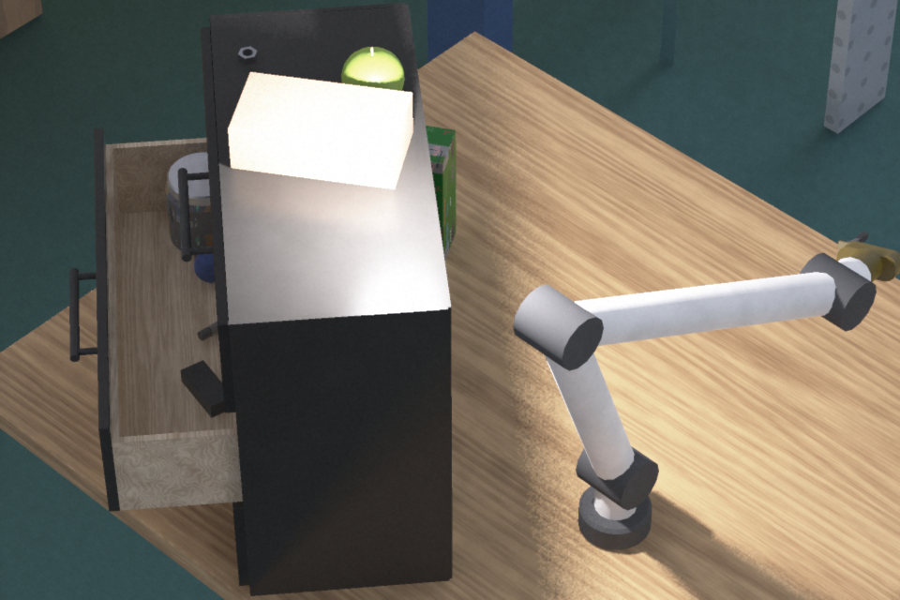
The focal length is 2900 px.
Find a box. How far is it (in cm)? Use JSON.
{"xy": [321, 130], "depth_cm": 308.5}
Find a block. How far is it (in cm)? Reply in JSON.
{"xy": [204, 387], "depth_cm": 325.6}
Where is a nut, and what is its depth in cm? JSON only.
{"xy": [247, 55], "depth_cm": 326.6}
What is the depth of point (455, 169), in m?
3.61
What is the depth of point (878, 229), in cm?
501.0
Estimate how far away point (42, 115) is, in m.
5.24
